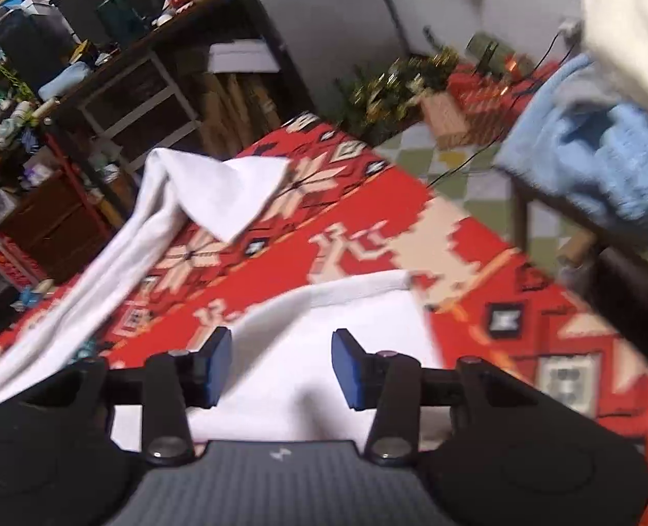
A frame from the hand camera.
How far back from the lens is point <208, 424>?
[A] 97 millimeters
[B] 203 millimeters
[B] 203 millimeters
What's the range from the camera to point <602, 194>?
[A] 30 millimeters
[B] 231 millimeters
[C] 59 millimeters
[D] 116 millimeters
[B] 231 millimeters
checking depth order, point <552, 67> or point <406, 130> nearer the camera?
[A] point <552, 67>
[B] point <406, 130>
[A] point <552, 67>
